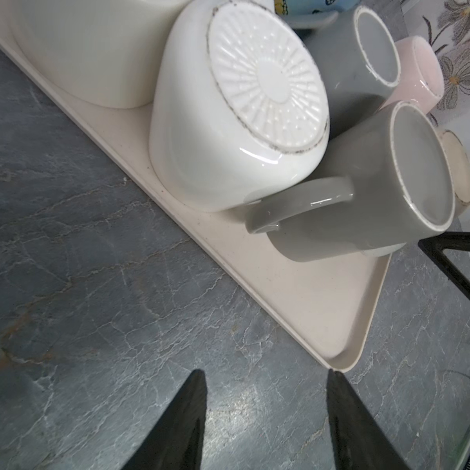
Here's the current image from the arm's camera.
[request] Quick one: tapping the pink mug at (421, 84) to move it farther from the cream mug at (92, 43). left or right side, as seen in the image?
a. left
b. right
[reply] a
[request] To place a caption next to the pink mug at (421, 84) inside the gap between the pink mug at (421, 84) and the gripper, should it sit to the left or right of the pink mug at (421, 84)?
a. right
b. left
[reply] b
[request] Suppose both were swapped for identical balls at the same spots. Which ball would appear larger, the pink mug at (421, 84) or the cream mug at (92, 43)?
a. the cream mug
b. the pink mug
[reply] a
